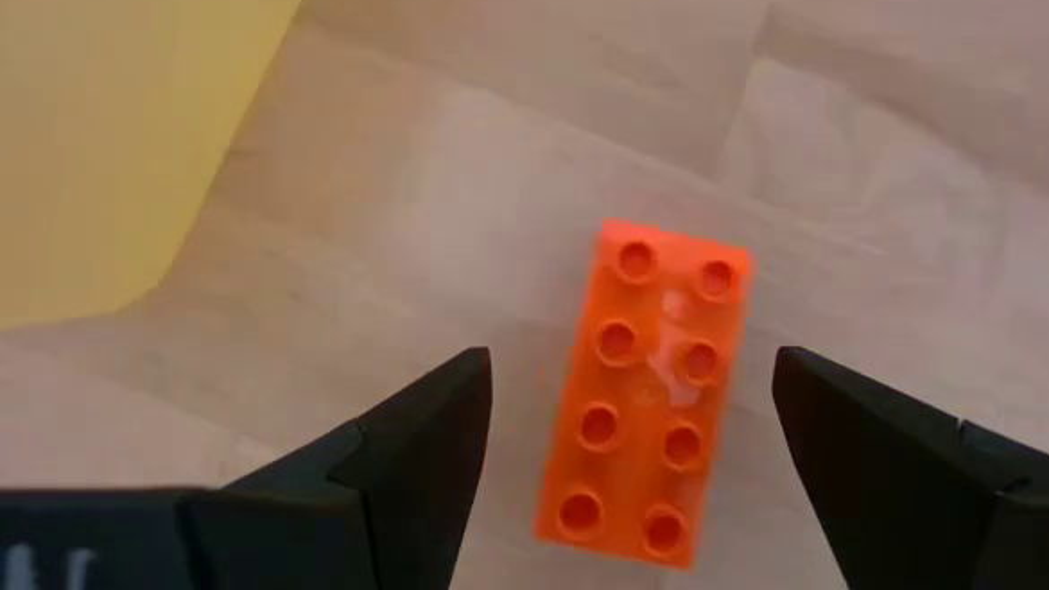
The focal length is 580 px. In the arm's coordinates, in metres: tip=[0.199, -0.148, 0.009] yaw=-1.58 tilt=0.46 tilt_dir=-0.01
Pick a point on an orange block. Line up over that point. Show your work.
Orange block: pixel (650, 391)
Where the gripper would land: (632, 369)
Error right in the picture ≈ 0.003 m
Error up in the picture ≈ -0.004 m
Picture right, in the arm's axes = (cos(yaw), sin(yaw)) = (cos(-1.58), sin(-1.58)) = (-0.009, -1.000)
Picture up, in the arm's axes = (-sin(yaw), cos(yaw)) = (1.000, -0.009)
Move = error right · picture right + error up · picture up = 0.003 · (-0.009, -1.000) + (-0.004) · (1.000, -0.009) = (-0.004, -0.003) m
Goal = tip + move = (0.199, -0.148) + (-0.004, -0.003) = (0.195, -0.151) m
Distance to move = √((-0.004)² + (-0.003)²) = 0.005 m
Lined up to begin with (within 0.02 m)? 0.005 < 0.02, so yes
